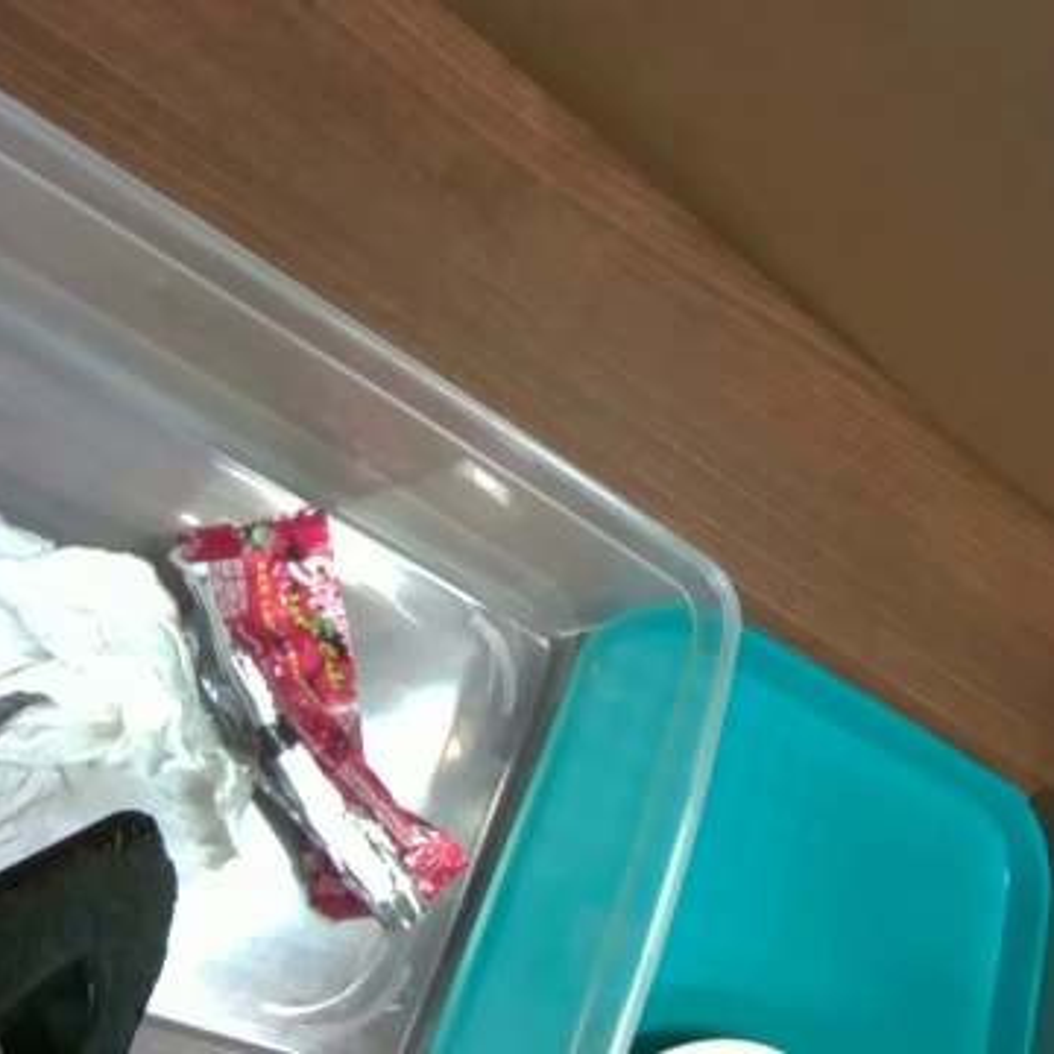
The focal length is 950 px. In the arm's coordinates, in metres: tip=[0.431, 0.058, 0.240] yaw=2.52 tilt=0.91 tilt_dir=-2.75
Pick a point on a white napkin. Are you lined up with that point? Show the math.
White napkin: pixel (57, 630)
Where the gripper would land if lowered vertically: (190, 820)
Gap right in the image ≈ -0.042 m
Gap up in the image ≈ 0.052 m
Image right, in the arm's axes = (cos(yaw), sin(yaw)) = (cos(2.52), sin(2.52)) = (-0.813, 0.582)
Image up, in the arm's axes = (-sin(yaw), cos(yaw)) = (-0.582, -0.813)
Move = gap right × image right + gap up × image up = -0.042 × (-0.813, 0.582) + 0.052 × (-0.582, -0.813) = (0.004, -0.067) m
Target = tip + move = (0.431, 0.058) + (0.004, -0.067) = (0.435, -0.009) m
Distance to move = √(0.004² + (-0.067)²) = 0.067 m
Lined up (within 0.02 m)? 0.067 ≥ 0.02, so no
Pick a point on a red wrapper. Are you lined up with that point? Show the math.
Red wrapper: pixel (264, 557)
Where the gripper would land if lowered vertically: (190, 820)
Gap right in the image ≈ 0.010 m
Gap up in the image ≈ 0.079 m
Image right, in the arm's axes = (cos(yaw), sin(yaw)) = (cos(2.52), sin(2.52)) = (-0.813, 0.582)
Image up, in the arm's axes = (-sin(yaw), cos(yaw)) = (-0.582, -0.813)
Move = gap right × image right + gap up × image up = 0.010 × (-0.813, 0.582) + 0.079 × (-0.582, -0.813) = (-0.054, -0.058) m
Target = tip + move = (0.431, 0.058) + (-0.054, -0.058) = (0.377, 0.000) m
Distance to move = √((-0.054)² + (-0.058)²) = 0.079 m
Lined up (within 0.02 m)? 0.079 ≥ 0.02, so no
